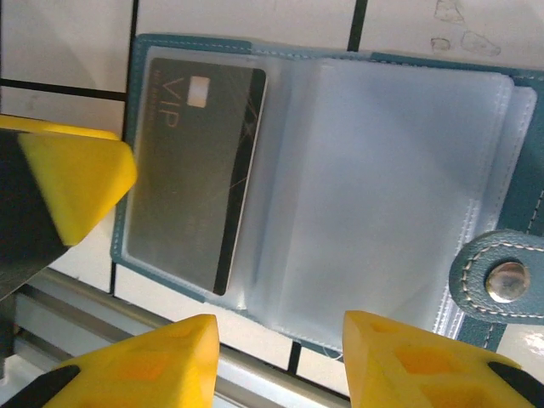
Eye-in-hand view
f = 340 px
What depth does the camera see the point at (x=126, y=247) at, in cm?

Maybe 15.7cm.

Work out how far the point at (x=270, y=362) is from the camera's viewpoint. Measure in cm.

13.5cm, roughly.

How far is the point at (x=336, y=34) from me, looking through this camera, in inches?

4.5in, roughly.

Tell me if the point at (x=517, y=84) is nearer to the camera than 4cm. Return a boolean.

False

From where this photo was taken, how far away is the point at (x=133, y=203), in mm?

149mm.

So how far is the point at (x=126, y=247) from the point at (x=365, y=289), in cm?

Around 11.0cm.

